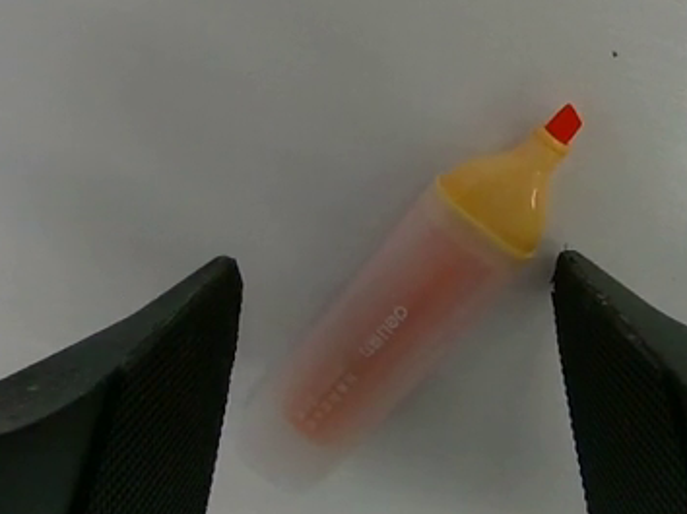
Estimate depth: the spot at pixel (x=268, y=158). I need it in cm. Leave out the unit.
15.8
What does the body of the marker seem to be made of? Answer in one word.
Plastic
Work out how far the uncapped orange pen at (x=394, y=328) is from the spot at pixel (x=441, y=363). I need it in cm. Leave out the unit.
1.9
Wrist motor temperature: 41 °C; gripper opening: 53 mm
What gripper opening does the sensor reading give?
53 mm
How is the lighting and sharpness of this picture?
The picture is dimly lit and somewhat soft, with little fine detail.
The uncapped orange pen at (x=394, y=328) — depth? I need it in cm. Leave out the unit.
15.3
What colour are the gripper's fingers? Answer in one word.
Black
